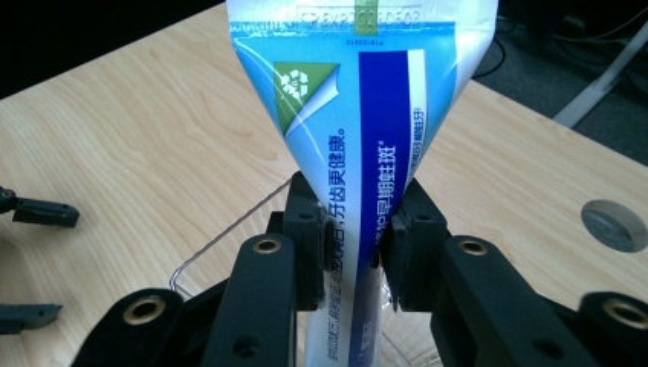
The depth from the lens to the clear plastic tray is 0.23m.
